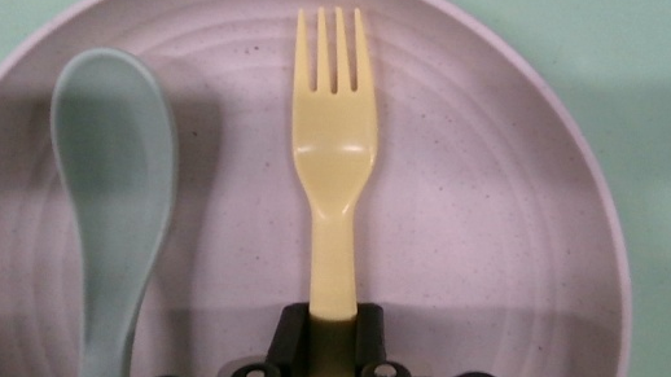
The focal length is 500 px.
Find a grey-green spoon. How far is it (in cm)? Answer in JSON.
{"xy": [109, 189], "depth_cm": 14.0}
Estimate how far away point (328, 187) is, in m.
0.148
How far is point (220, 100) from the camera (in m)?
0.153
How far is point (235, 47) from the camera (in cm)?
15.0
